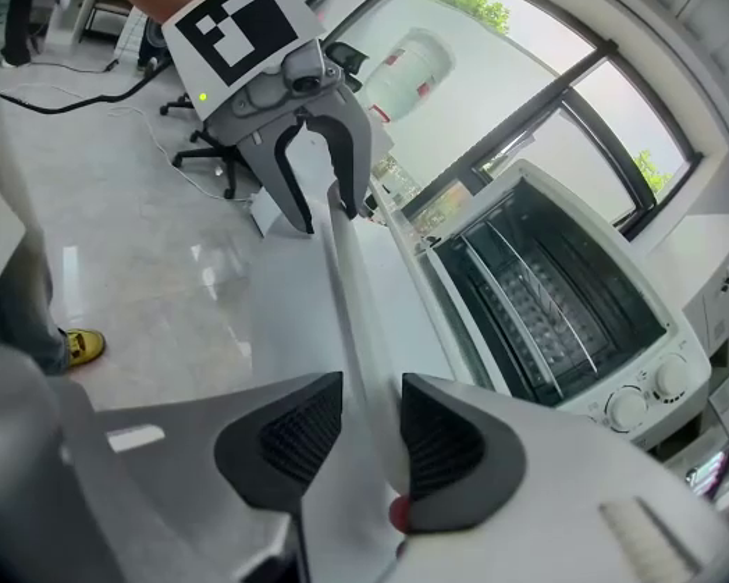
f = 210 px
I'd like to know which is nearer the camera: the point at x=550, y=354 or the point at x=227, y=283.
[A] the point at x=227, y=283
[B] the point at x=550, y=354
[B]
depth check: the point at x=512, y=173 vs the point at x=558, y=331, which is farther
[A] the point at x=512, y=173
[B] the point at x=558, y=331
[B]
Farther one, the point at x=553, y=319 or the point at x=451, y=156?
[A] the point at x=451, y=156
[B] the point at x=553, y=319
[A]
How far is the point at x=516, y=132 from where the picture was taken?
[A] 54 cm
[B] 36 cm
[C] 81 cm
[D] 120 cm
[C]
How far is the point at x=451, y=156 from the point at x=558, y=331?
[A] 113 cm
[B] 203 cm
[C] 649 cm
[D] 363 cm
[A]
